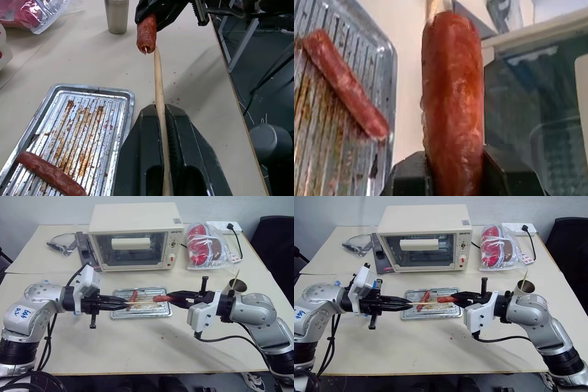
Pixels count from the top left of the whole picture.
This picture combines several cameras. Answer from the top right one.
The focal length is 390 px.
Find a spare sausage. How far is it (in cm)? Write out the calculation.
Pixel: (346, 85)
Opposite edges: (335, 94), (357, 79)
Size in pixels = √((357 − 335)² + (94 − 79)²) = 27 px
Real size ≈ 1.8 cm
Depth = focal length × real size / size in pixels = 390 × 1.8 / 27 = 26.0 cm
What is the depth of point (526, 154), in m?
0.418
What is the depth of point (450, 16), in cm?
9.8
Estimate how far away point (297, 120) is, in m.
0.234
